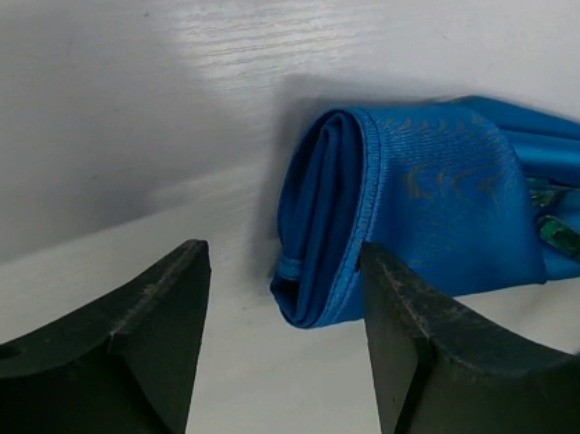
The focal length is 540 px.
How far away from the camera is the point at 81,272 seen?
16.1cm

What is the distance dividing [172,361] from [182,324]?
0.035ft

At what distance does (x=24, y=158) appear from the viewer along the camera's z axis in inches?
5.32

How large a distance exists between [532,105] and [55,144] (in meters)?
0.183

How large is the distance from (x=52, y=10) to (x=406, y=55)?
0.107m

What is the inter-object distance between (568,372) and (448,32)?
16.0 cm

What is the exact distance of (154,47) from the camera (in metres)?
0.135

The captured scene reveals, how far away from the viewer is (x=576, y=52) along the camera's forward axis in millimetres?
215

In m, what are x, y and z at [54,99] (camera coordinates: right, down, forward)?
(-0.057, -0.029, 0.130)

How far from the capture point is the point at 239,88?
0.152m

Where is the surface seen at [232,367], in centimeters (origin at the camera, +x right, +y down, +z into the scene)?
(-2.3, 6.0, 21.9)

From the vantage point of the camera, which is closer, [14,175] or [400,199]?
[14,175]

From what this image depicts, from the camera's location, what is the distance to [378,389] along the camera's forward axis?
11.7 cm

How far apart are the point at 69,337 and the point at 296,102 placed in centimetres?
10.3

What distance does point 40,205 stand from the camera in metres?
0.144

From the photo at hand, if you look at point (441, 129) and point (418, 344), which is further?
point (441, 129)

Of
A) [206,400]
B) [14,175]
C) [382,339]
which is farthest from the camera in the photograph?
[206,400]

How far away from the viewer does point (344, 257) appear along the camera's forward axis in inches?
6.69

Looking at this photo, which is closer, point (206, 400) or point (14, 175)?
point (14, 175)

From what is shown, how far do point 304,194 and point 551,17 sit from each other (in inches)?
4.71

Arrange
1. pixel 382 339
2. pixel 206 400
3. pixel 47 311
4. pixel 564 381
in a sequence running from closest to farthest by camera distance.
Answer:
pixel 564 381 → pixel 382 339 → pixel 47 311 → pixel 206 400

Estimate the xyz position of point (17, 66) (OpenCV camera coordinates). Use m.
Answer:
(-0.063, -0.035, 0.123)

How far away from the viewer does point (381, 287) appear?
0.109 metres
